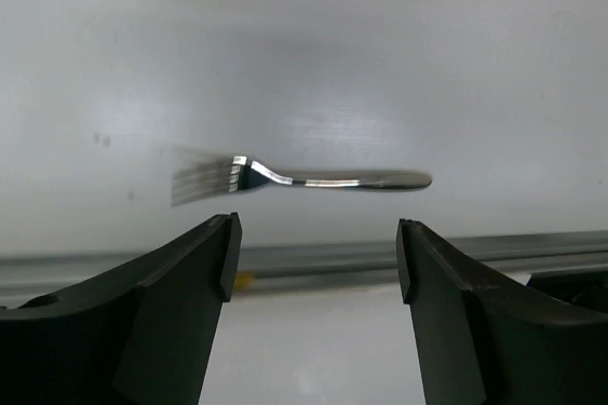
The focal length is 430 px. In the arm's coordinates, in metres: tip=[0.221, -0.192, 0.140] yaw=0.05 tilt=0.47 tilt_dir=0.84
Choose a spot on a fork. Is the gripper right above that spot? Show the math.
Fork: at (223, 175)
Spot straight below the gripper: (249, 97)
Error right in the image ≈ -0.023 m
Error up in the image ≈ -0.052 m
Image right, in the arm's axes = (cos(yaw), sin(yaw)) = (cos(0.05), sin(0.05)) = (0.999, 0.050)
Image up, in the arm's axes = (-sin(yaw), cos(yaw)) = (-0.050, 0.999)
Move = error right × image right + error up × image up = -0.023 × (0.999, 0.050) + (-0.052) × (-0.050, 0.999) = (-0.020, -0.053) m
Goal = tip + move = (0.221, -0.192) + (-0.020, -0.053) = (0.201, -0.245) m
Length of the move = √((-0.020)² + (-0.053)²) = 0.057 m
Lined up (within 0.02 m)? 0.057 ≥ 0.02, so no
